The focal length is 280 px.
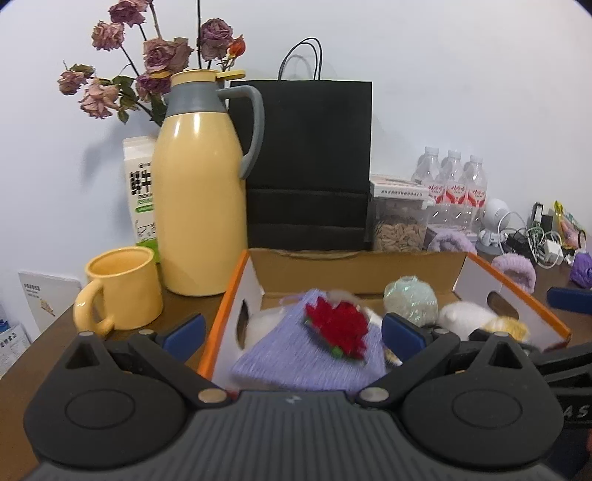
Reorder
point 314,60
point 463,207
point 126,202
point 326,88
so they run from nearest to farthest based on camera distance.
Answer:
point 326,88, point 314,60, point 463,207, point 126,202

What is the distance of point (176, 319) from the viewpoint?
0.32 metres

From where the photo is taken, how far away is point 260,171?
1.579ft

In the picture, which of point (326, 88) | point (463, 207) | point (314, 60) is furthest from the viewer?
point (463, 207)

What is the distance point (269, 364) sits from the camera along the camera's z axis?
0.549 feet

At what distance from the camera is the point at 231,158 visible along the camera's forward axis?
0.34 meters

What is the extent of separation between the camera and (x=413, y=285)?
298 mm

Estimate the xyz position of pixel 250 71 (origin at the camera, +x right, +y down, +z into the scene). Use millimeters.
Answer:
(-95, -375, 502)

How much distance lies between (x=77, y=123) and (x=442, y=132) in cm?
94.1

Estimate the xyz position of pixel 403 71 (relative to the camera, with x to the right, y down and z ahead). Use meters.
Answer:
(0.242, -0.389, 0.490)

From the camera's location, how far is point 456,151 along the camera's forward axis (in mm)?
518

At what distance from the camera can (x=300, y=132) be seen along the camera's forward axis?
453 millimetres

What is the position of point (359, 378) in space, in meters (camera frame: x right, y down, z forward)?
(0.042, 0.084, 0.159)

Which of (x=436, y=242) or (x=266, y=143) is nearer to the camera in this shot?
(x=436, y=242)

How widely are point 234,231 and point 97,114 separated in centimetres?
30.6

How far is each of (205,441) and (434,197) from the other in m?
0.60

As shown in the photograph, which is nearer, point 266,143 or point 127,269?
point 127,269

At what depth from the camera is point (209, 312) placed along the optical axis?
0.34 metres

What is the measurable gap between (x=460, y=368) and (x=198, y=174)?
0.33 meters

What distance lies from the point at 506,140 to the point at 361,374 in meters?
0.72

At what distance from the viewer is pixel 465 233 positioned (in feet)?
1.61

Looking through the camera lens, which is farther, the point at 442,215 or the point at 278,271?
the point at 442,215

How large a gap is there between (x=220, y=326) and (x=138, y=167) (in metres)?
0.35
